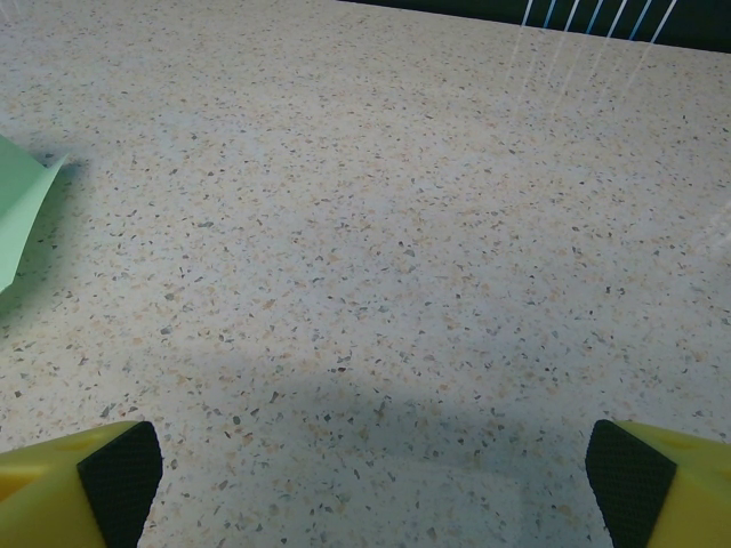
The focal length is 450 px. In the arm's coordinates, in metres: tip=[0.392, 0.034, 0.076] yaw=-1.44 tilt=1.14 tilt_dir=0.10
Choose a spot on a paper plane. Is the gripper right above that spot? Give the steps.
Paper plane: at (21, 210)
Spot straight below the gripper: (359, 515)
Error right in the picture ≈ -0.170 m
Error up in the picture ≈ 0.134 m
Picture right, in the arm's axes = (cos(yaw), sin(yaw)) = (cos(-1.44), sin(-1.44)) = (0.130, -0.991)
Picture up, in the arm's axes = (-sin(yaw), cos(yaw)) = (0.991, 0.130)
Move = error right * picture right + error up * picture up = -0.170 * (0.130, -0.991) + 0.134 * (0.991, 0.130) = (0.111, 0.186) m
Target = tip + move = (0.392, 0.034) + (0.111, 0.186) = (0.503, 0.220) m
Distance to move = sqrt(0.111^2 + 0.186^2) = 0.217 m
Lined up (within 0.02 m)? 0.217 >= 0.02, so no
